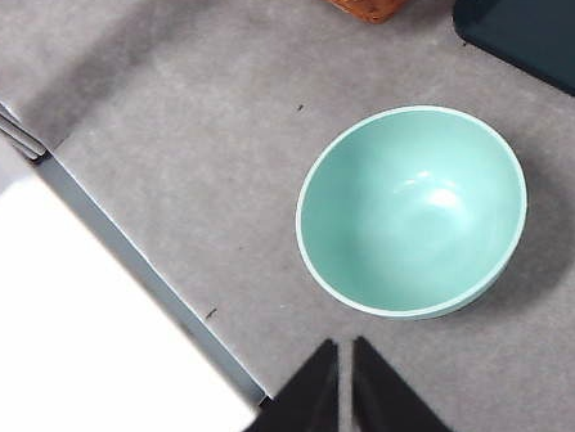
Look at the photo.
- Now determine: the teal bowl at (412, 211) or the spot at pixel (483, 387), which is farther from the camera?
- The teal bowl at (412, 211)
- distance from camera to the spot at pixel (465, 152)? Report lengths in cm.
- Approx. 31.0 centimeters
- The spot at pixel (458, 17) to the teal bowl at (412, 211), how far? Report lengths in cm.
- Approx. 14.9 centimeters
- farther from camera: the spot at pixel (169, 50) or the spot at pixel (160, 354)?
- The spot at pixel (169, 50)
- distance camera the spot at pixel (275, 172)
Report lengths in cm.
- Approx. 40.3 centimeters
- how far away is the spot at pixel (103, 280) from the camera in this shot
Report lengths in cm.
- Approx. 42.4 centimeters
- Determine the distance from the spot at pixel (465, 152) to the spot at pixel (103, 280). Report lengths in cm.
- Approx. 26.5 centimeters
